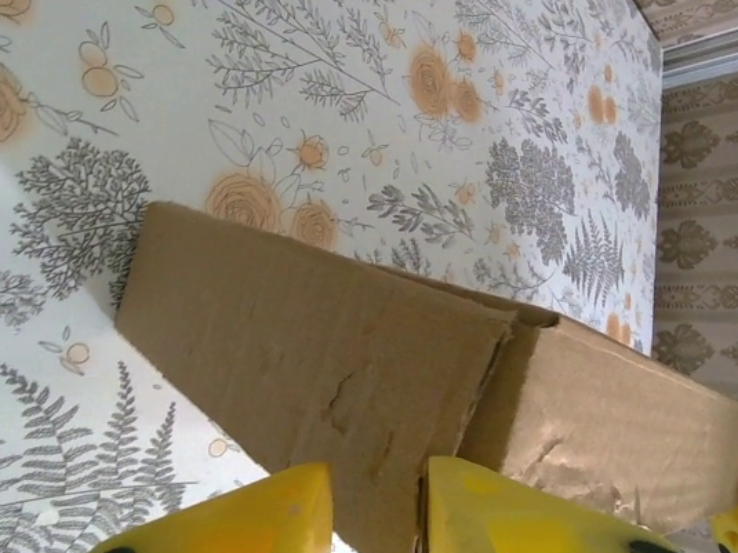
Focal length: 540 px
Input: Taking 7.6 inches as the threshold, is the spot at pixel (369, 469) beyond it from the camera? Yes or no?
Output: no
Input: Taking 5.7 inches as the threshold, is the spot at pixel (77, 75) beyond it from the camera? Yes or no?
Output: yes
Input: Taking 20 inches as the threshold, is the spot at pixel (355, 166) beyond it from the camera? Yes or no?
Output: no
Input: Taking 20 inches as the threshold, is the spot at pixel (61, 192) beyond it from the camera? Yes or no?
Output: no
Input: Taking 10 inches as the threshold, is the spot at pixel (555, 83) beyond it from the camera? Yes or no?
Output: yes
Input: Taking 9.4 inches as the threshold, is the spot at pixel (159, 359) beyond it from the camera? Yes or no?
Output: no
